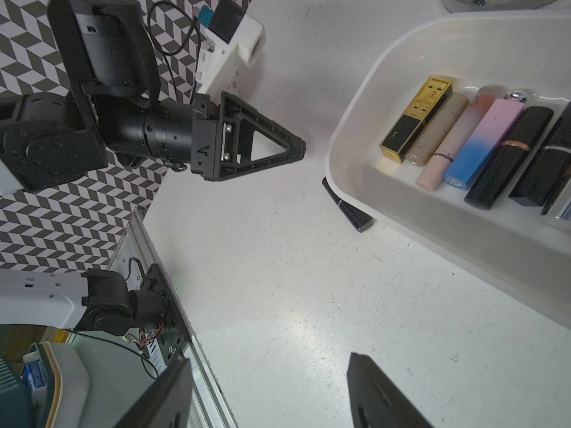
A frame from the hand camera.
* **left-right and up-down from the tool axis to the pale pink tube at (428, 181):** right: 0.16 m; up: 0.02 m
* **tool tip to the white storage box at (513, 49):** 0.29 m
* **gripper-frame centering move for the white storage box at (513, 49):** right: 0.20 m; up: 0.12 m
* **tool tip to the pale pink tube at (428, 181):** 0.23 m
